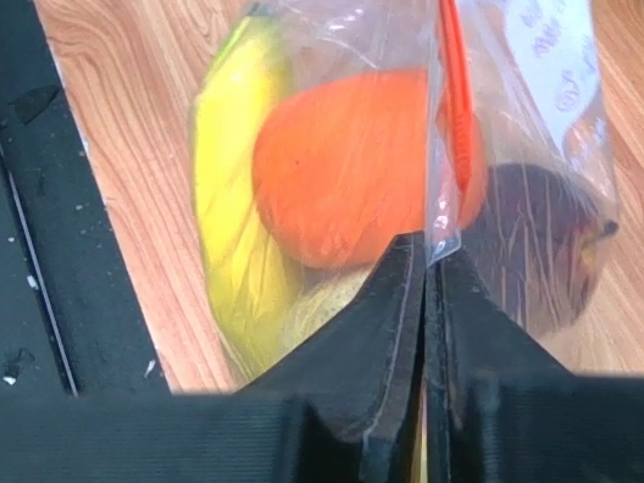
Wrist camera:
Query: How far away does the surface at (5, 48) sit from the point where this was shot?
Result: Roughly 442 millimetres
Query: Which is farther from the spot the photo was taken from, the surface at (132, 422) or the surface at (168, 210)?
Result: The surface at (168, 210)
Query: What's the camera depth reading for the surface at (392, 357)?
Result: Roughly 91 millimetres
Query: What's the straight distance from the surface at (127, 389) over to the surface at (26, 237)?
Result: Roughly 91 millimetres
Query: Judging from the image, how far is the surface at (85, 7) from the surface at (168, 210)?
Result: Roughly 138 millimetres
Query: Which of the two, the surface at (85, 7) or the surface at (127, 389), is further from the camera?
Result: The surface at (85, 7)
